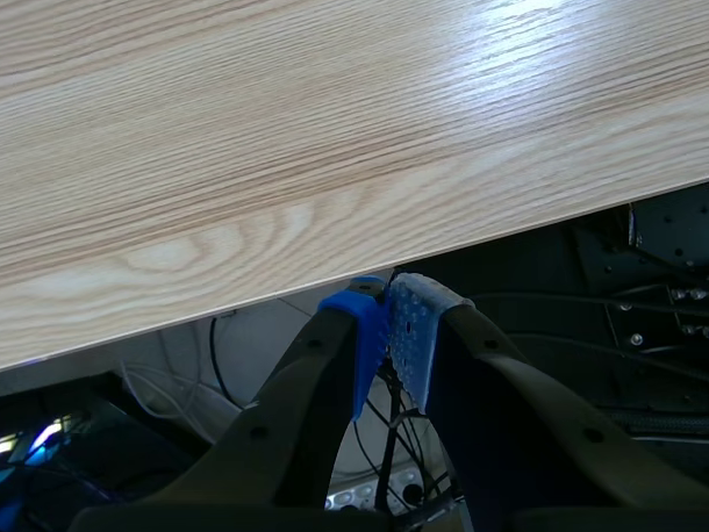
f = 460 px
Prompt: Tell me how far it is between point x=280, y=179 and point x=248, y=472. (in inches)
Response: approx. 6.1 in

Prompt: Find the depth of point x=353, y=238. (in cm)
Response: approx. 19.2 cm

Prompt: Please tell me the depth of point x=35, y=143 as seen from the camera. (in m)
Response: approx. 0.208 m

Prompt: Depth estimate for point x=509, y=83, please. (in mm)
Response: approx. 192 mm

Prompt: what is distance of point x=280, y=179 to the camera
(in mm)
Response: approx. 197 mm

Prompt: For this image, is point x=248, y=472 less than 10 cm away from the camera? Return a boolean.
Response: true

